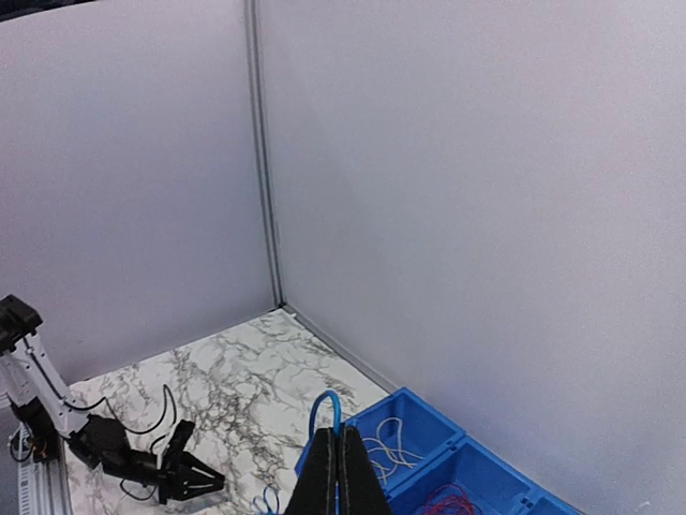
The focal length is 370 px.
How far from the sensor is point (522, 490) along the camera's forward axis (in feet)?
1.371

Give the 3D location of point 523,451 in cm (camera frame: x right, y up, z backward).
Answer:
(32.9, -34.0, -52.5)

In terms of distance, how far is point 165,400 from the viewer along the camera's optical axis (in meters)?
0.754

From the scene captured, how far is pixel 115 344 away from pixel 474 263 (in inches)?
36.85

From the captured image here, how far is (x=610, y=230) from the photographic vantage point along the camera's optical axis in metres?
0.347

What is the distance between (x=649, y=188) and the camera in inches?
11.65

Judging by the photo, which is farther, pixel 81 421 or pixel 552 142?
pixel 81 421

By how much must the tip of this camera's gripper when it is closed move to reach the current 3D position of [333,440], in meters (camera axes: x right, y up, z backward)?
(-0.001, 0.005, 0.007)

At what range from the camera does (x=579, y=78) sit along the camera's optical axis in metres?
0.324

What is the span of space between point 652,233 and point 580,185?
10.5cm

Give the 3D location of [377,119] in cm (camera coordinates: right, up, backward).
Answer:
(7.6, 23.7, -61.8)

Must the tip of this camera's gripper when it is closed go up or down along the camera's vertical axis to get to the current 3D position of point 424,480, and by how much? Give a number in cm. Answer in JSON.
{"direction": "down", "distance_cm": 28.1}

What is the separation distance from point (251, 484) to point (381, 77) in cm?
74.4

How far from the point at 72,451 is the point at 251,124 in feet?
2.899

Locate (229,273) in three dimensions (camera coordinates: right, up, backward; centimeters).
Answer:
(-30.8, -5.2, -106.3)

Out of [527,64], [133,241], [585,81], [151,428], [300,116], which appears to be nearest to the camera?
[585,81]

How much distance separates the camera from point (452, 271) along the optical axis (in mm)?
577

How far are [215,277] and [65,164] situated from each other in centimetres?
52.8

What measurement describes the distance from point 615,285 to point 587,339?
3.43 inches

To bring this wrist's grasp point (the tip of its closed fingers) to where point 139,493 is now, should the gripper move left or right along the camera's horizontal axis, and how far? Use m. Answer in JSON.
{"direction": "left", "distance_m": 0.361}

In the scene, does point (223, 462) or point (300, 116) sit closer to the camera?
point (223, 462)

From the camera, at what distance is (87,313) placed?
32.67 inches

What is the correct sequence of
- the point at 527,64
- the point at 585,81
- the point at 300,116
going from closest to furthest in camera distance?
the point at 585,81 → the point at 527,64 → the point at 300,116

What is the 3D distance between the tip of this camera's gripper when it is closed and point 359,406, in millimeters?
701

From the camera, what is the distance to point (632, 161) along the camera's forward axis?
0.303 meters

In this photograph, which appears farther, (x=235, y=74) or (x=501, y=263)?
(x=235, y=74)

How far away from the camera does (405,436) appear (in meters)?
0.638
